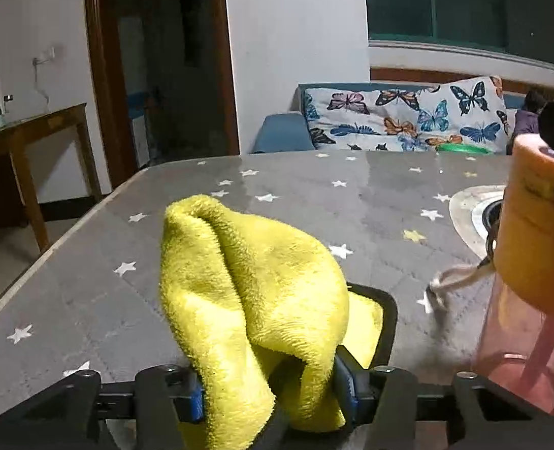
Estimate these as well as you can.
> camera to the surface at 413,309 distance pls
The picture puts the surface at 413,309 at a depth of 0.25 meters.
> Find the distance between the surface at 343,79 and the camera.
Along the camera's viewing axis, the surface at 343,79 is 2.10 meters out.
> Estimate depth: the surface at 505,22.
Along the camera's viewing axis, the surface at 505,22 is 2.43 meters out.
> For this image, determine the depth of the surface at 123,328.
The surface at 123,328 sits 0.25 meters from the camera.
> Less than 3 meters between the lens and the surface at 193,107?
No.
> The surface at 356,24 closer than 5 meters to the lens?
Yes.
